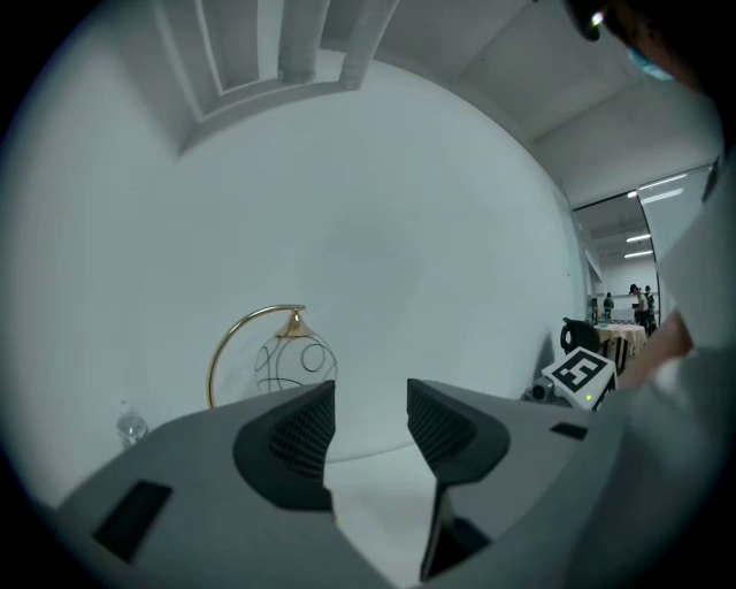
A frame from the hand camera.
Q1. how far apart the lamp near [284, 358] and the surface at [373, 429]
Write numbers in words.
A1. twenty-eight centimetres

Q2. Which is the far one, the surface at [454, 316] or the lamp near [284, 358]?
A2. the surface at [454, 316]

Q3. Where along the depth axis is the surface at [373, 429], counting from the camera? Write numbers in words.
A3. thirty-seven centimetres

